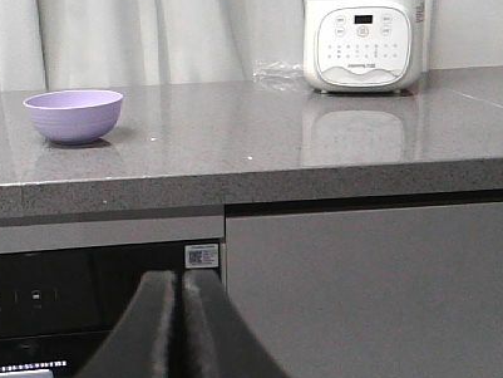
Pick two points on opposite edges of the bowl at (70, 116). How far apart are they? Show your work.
Physical size ≈ 11.4 cm
Edge pixels: (29, 116), (118, 116)
Apparent size = 118 - 29 = 89 px
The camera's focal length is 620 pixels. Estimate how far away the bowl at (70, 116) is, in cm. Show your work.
Depth = focal length · physical size / apparent size = 620 · 11.4 / 89 = 79.4 cm
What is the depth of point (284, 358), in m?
0.783
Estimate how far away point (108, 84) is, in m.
1.289
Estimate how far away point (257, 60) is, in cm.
131.7
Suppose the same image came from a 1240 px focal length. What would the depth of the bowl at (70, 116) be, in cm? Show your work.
Depth = focal length · physical size / apparent size = 1240 · 11.4 / 89 = 158.8 cm
